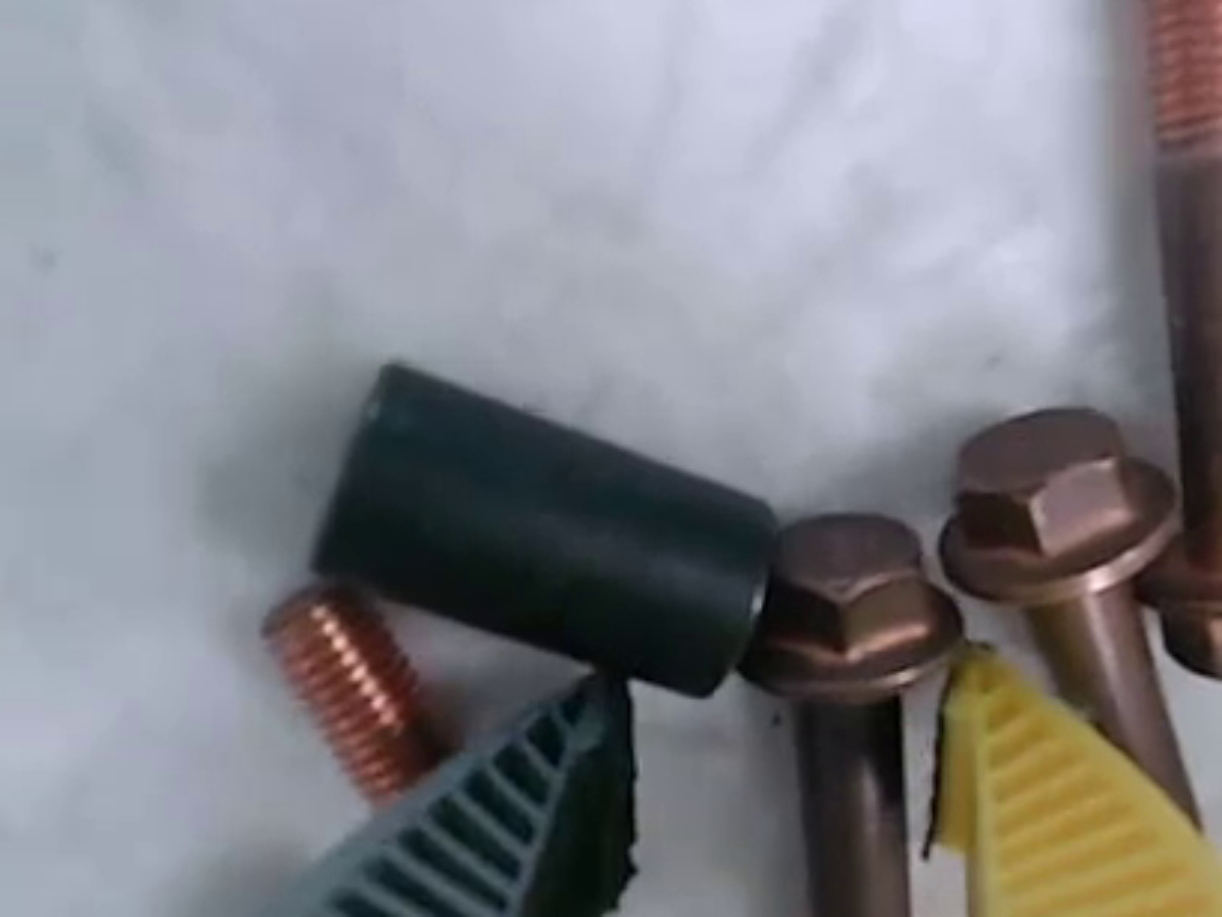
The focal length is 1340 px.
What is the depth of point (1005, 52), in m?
0.123
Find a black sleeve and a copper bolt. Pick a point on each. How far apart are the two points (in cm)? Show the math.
Black sleeve: at (539, 527), depth: about 10.9 cm
Copper bolt: at (853, 790), depth: about 12.6 cm
Difference across the image: about 3.7 cm
Depth difference = 12.6 - 10.9 = 1.7 cm
Distance = sqrt(difference across the image^2 + depth difference^2) = sqrt(3.7^2 + 1.7^2) = 4.1 cm
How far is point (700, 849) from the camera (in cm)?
13.5
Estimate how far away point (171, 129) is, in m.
0.111
